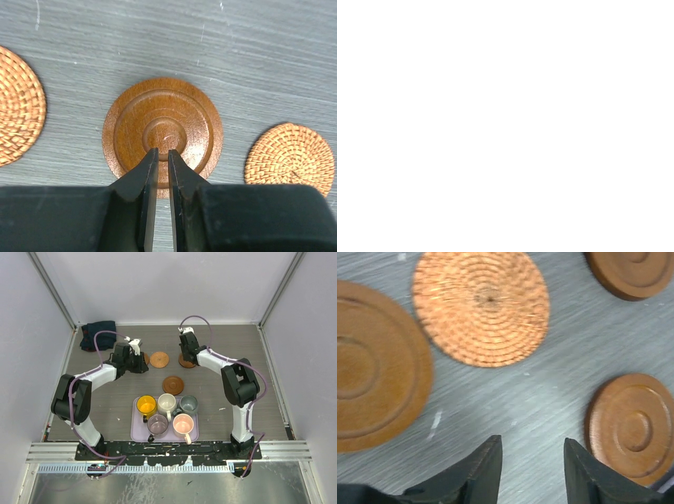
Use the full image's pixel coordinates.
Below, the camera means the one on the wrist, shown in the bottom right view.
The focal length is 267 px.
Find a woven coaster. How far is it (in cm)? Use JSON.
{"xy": [480, 305], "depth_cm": 20.4}
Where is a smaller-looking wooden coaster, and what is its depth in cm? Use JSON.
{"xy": [632, 427], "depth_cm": 25.7}
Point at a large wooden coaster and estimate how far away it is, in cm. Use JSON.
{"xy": [359, 377], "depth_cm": 17.3}
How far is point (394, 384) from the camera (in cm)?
17.9
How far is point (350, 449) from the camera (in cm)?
16.8
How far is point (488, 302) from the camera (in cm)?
20.6
